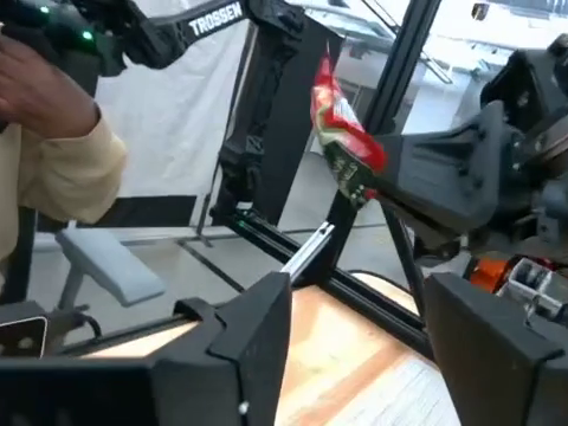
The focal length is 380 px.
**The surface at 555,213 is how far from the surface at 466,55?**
371.7 cm

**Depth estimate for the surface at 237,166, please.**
71.0 cm

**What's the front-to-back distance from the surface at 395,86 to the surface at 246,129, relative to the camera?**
18.3 cm

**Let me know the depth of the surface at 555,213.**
16.2 cm

